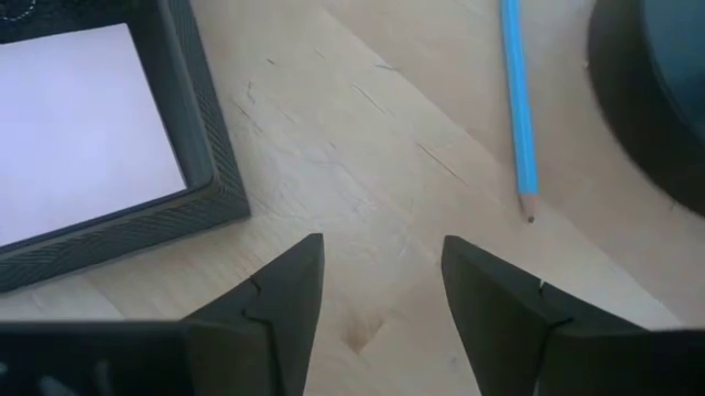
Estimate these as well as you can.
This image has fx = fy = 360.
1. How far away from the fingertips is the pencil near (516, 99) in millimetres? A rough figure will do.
roughly 100 mm
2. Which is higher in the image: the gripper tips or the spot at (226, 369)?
the gripper tips
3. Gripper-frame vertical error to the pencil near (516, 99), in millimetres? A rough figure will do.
42 mm up
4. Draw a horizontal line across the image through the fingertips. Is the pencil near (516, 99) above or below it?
above
